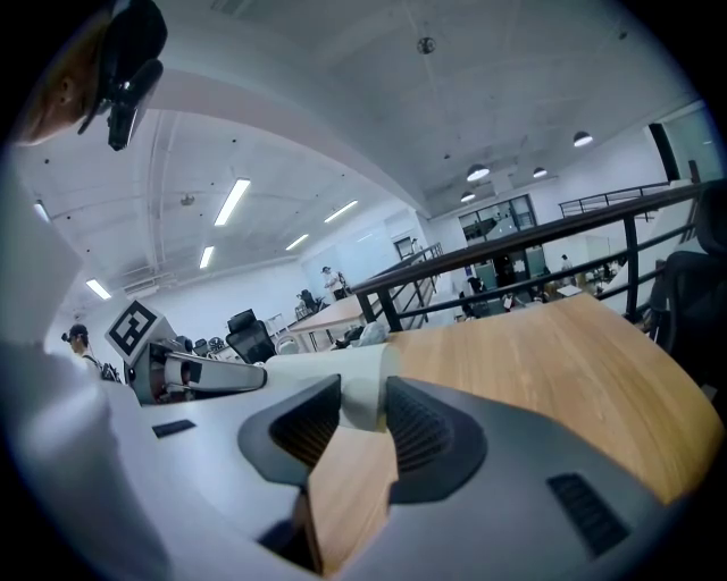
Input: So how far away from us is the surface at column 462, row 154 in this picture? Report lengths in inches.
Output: The surface at column 462, row 154 sits 130.0 in from the camera.
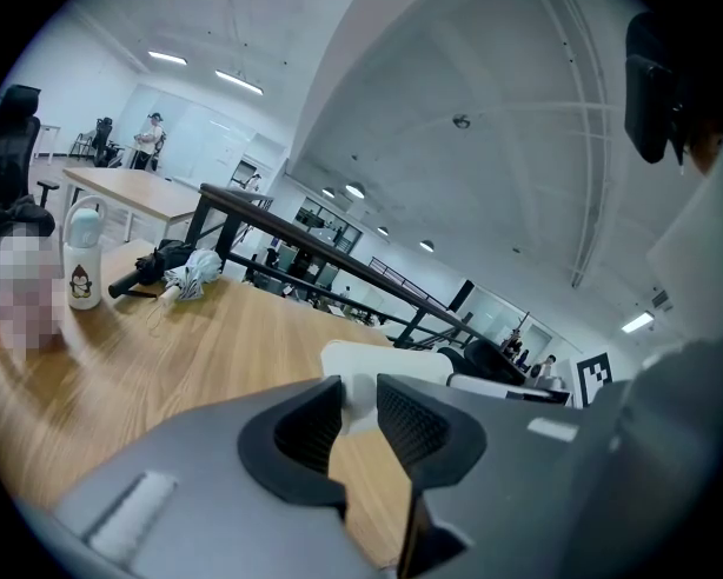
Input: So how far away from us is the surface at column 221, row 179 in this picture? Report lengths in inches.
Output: The surface at column 221, row 179 sits 120.2 in from the camera.
